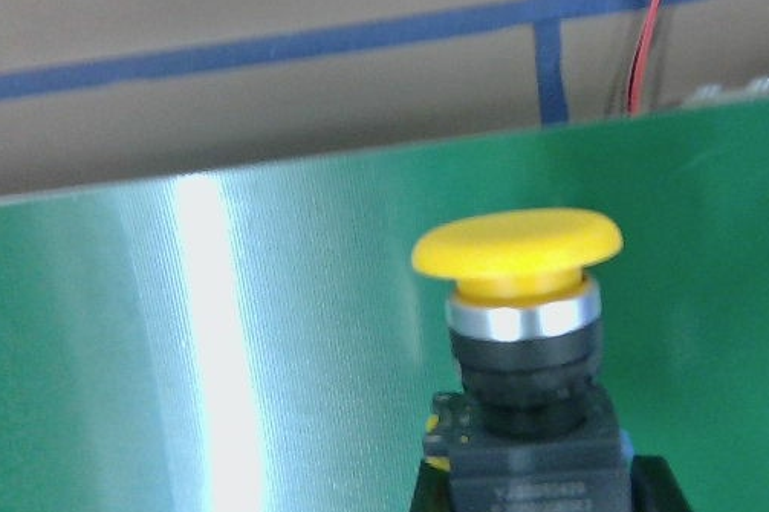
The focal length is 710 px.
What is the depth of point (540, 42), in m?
0.256
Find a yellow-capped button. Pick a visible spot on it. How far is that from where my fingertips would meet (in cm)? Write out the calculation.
Where the fingertips would meet: pixel (541, 497), depth ≈ 16.0 cm
Yellow-capped button: pixel (511, 257), depth ≈ 13.1 cm
Ahead = object depth − fingertip depth = 13.1 − 16.0 = -2.9 cm
Right of the fingertips ≈ -0.8 cm
Down from the fingertips ≈ -5.5 cm
Distance = √(ahead² + right² + down²) = √((-2.9)² + (-0.8)² + (-5.5)²) = 6.3 cm
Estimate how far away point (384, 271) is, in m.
0.197
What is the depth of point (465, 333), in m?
0.136
